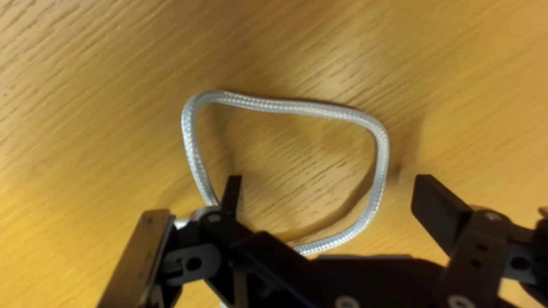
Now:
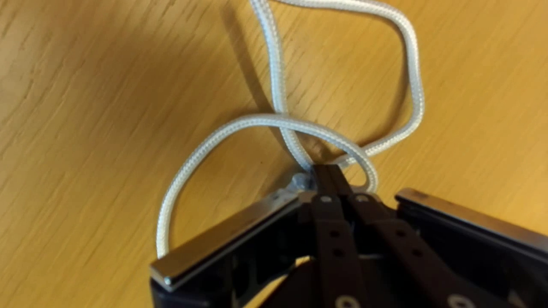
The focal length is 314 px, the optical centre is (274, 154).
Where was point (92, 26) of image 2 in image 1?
[121, 145]
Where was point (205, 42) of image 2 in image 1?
[212, 180]
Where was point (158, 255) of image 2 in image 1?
out of view
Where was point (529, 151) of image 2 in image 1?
out of view
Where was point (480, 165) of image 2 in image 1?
out of view
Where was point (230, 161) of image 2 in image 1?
hidden
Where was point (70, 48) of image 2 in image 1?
[98, 156]
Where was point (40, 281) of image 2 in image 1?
out of view
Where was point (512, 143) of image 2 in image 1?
out of view
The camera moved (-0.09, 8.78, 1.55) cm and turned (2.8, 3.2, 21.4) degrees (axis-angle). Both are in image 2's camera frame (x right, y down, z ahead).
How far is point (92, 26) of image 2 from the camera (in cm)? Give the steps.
In image 1: (121, 145)
Lens distortion: small
Corrected for the turn = (121, 145) rotated by (-2.8, -3.2, -21.4) degrees = (109, 222)
Shift in y = 222 - 26 = 196 px
Pixels from centre = 222 - 154 = 68 px
Depth = (focal length * move down - pixels from centre * move ahead) / shift = (314 * 8.78 - 68 * 1.55) / 196 = (2756.92 - 105.4) / 196 = 2651.52 / 196 = 13.5 cm
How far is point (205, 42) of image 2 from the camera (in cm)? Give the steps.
In image 1: (212, 180)
Lens distortion: small
Corrected for the turn = (212, 180) rotated by (-2.8, -3.2, -21.4) degrees = (210, 220)
Shift in y = 220 - 42 = 178 px
Pixels from centre = 220 - 154 = 66 px
Depth = (focal length * move down - pixels from centre * move ahead) / shift = (314 * 8.78 - 66 * 1.55) / 178 = (2756.92 - 102.3) / 178 = 2654.62 / 178 = 14.9 cm
